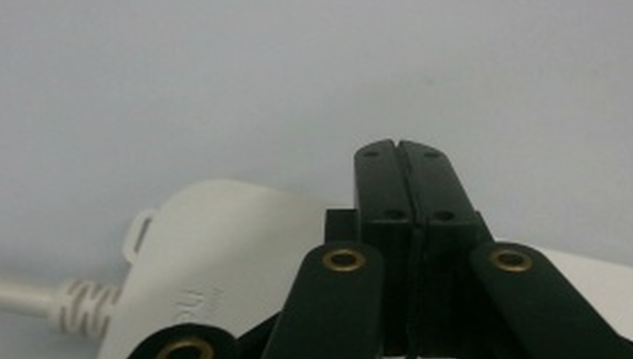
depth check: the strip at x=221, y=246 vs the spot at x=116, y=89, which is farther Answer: spot at x=116, y=89
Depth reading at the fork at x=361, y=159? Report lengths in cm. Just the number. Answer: Not in this picture
